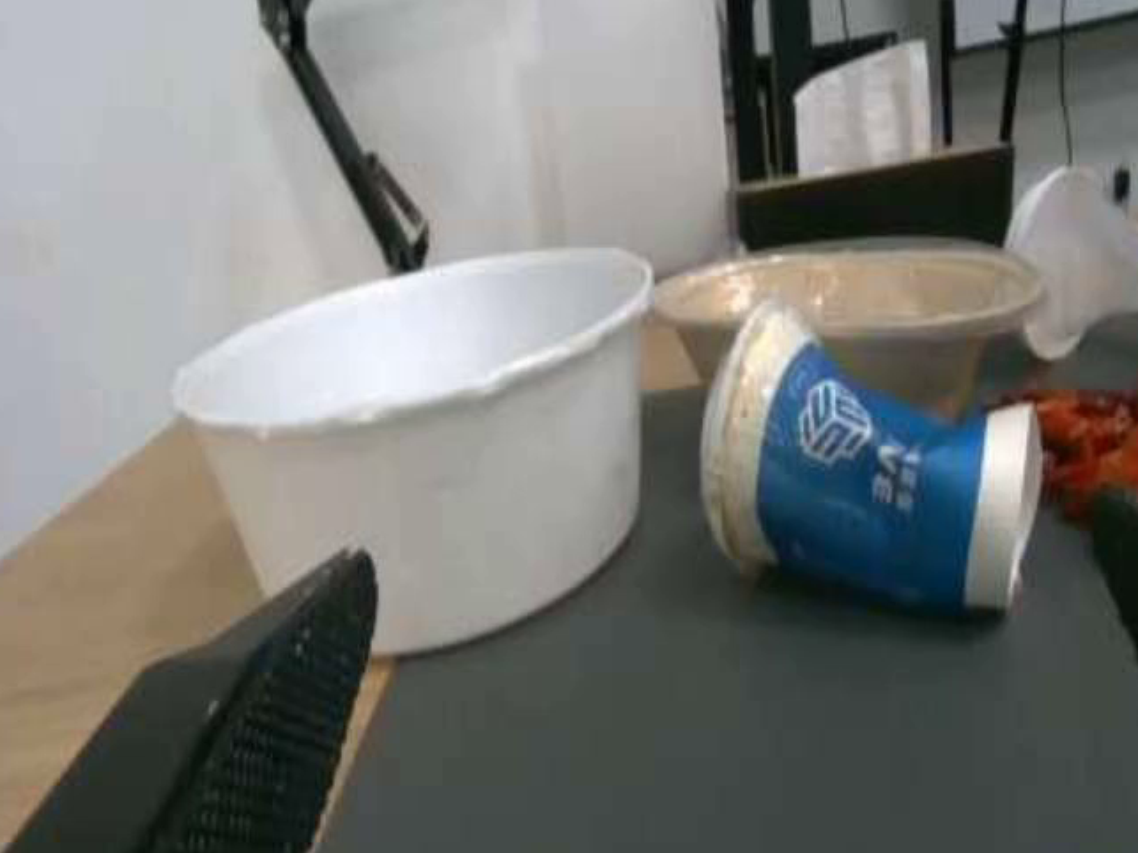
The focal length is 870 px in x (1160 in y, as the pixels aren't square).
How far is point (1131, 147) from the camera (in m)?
2.70
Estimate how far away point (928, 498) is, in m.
0.30
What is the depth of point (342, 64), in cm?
79.3
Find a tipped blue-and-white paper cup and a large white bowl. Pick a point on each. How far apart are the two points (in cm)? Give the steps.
Tipped blue-and-white paper cup: pixel (868, 468), depth: about 31.2 cm
Large white bowl: pixel (425, 407), depth: about 31.9 cm
Gap across the image: about 16.2 cm
Depth gap = 31.9 - 31.2 = 0.7 cm
Total distance = sqrt(gap across the image^2 + depth gap^2) = sqrt(16.2^2 + 0.7^2) = 16.2 cm
